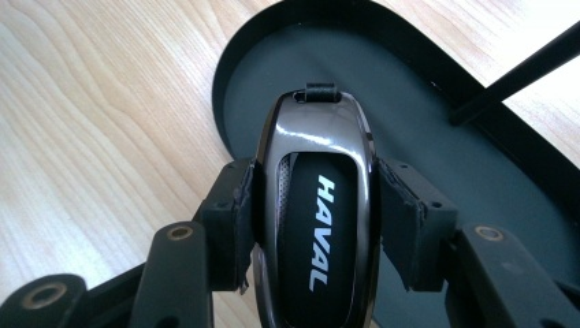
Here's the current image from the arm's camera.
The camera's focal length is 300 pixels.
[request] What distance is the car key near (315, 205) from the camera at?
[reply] Looks like 8.4 cm.
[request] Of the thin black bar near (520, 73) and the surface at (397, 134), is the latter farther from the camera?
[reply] yep
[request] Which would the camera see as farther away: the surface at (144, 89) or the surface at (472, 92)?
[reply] The surface at (144, 89), by depth.
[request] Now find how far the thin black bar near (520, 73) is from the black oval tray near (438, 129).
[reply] Approximately 6.9 cm.
